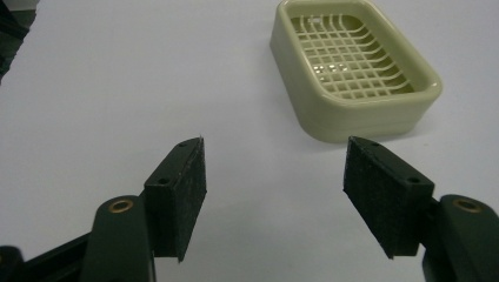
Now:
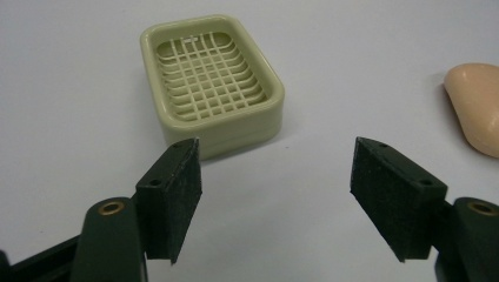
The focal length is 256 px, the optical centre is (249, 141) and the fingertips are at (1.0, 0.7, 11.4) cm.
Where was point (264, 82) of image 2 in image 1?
[411, 72]
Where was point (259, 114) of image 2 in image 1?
[408, 104]
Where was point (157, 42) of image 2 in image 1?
[290, 15]
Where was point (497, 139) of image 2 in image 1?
out of view
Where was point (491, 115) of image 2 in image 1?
out of view
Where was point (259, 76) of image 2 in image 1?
[403, 65]
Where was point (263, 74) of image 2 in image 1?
[410, 63]
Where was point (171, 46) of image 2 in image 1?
[299, 23]
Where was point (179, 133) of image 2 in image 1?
[335, 110]
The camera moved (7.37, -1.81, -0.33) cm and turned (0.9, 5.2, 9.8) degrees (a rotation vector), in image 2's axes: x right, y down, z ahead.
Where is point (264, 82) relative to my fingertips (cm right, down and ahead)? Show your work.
Match in image 1: (411, 72)
Lens distortion: small
Without the rotation = (411, 72) rotated by (-0.9, -5.2, -9.8) degrees = (367, 56)
Disparity in x = 367 - 264 = 103 px
Pixels from centre = 367 - 249 = 118 px
Depth = (focal length * move right - pixels from centre * move ahead) / disparity = (256 * 7.37 - 118 * (-0.33)) / 103 = (1886.72 - (-38.94)) / 103 = 1925.66 / 103 = 18.7 cm
Right of the camera = (x - centre x) * depth / focal length = (264 - 249) * 18.7 / 256 = 1.1 cm
Down from the camera = (y - centre y) * depth / focal length = (82 - 141) * 18.7 / 256 = -4.3 cm
From the fingertips = (right, down, depth) - fingertips = (1.1, -4.3, 18.7) - (1.0, 0.7, 11.4) = (0.1, -5.0, 7.3) cm
Between the fingers? no
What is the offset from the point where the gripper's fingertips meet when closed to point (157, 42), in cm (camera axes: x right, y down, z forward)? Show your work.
Match in image 1: (290, 15)
Lens distortion: small
Without the rotation = (290, 15) rotated by (-0.9, -5.2, -9.8) degrees = (245, 18)
Disparity in x = 245 - 157 = 88 px
Pixels from centre = 245 - 249 = -4 px
Depth = (focal length * move right - pixels from centre * move ahead) / disparity = (256 * 7.37 - (-4) * (-0.33)) / 88 = (1886.72 - 1.32) / 88 = 1885.4 / 88 = 21.4 cm
Right of the camera = (x - centre x) * depth / focal length = (157 - 249) * 21.4 / 256 = -7.7 cm
Down from the camera = (y - centre y) * depth / focal length = (42 - 141) * 21.4 / 256 = -8.3 cm
From the fingertips = (right, down, depth) - fingertips = (-7.7, -8.3, 21.4) - (1.0, 0.7, 11.4) = (-8.7, -9.0, 10.0) cm
Between the fingers? no
